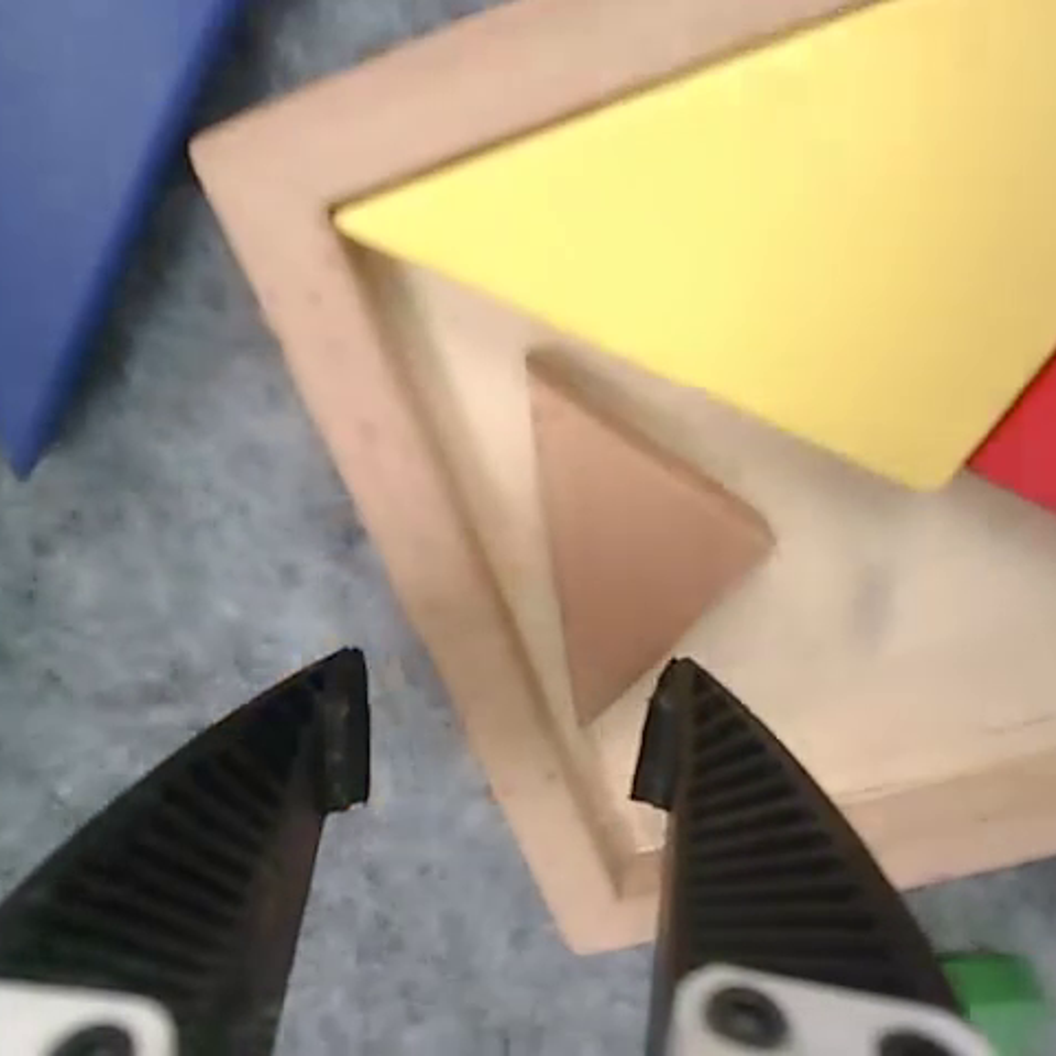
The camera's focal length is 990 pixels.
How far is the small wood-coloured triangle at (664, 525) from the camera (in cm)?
11.2
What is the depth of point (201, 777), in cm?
10.1
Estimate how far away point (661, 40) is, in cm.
8.6
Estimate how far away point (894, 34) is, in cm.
8.5
